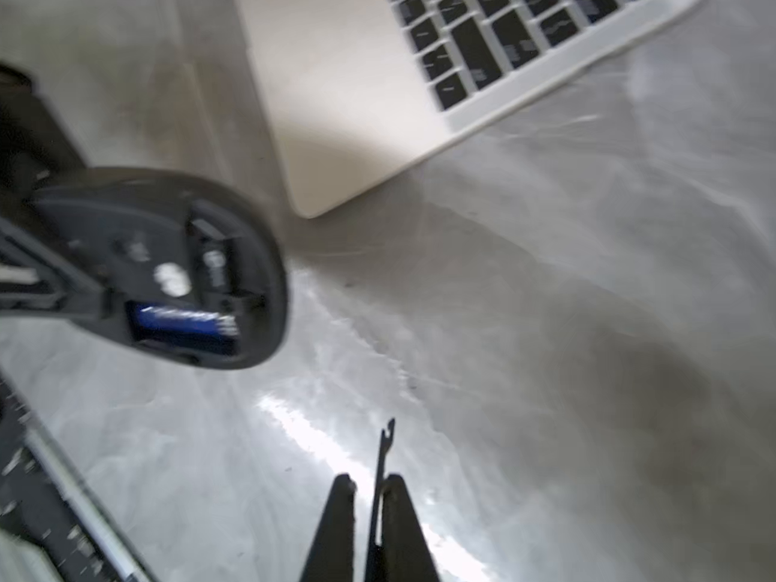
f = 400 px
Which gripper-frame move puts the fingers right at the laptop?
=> Head 0.030 m to the right, 0.103 m up and 0.197 m forward.
